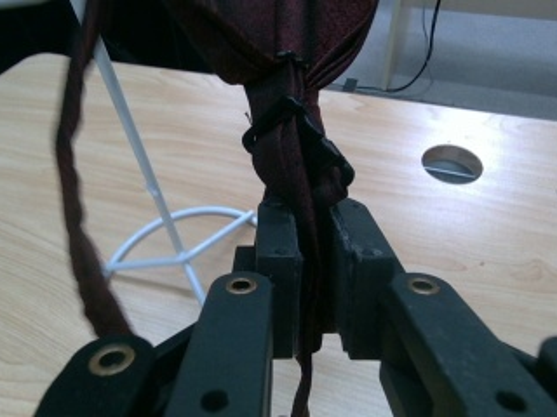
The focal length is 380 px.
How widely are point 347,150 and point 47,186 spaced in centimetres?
27.3

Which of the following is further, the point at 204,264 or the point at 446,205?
the point at 446,205

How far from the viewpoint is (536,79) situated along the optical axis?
5.086ft

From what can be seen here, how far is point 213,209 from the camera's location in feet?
0.99

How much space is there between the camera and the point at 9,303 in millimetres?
264

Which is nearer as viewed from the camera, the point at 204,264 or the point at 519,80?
the point at 204,264

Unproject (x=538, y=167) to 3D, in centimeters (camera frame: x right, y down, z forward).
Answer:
(21.6, -3.4, 31.1)

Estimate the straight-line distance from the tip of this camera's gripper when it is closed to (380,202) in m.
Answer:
0.20

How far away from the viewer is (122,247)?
282 mm

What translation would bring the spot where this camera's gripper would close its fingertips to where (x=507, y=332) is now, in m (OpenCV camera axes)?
(0.129, 0.069, 0.114)

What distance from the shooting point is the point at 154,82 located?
17.61 inches

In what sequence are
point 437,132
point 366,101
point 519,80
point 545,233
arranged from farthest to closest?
1. point 519,80
2. point 366,101
3. point 437,132
4. point 545,233

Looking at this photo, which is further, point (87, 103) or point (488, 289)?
point (87, 103)

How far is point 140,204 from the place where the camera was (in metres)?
0.32

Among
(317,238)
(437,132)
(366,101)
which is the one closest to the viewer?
(317,238)

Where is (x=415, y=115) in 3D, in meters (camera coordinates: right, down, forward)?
(0.134, -0.091, 0.370)

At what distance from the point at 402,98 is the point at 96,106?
135.3cm

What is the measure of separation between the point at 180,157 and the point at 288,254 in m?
0.30

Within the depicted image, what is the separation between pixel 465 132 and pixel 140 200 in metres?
0.30

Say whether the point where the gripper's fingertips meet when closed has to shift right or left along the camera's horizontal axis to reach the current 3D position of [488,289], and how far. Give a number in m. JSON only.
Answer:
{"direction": "right", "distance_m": 0.128}

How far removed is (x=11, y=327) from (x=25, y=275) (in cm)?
4.2

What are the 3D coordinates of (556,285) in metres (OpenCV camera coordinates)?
(0.180, 0.050, 0.244)

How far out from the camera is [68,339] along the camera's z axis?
242mm

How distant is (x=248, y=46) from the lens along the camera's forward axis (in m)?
0.09

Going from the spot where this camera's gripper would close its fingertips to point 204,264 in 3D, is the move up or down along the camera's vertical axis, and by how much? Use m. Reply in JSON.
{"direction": "down", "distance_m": 0.034}

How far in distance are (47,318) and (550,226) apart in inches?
14.15

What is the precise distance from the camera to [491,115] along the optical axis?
0.36 m
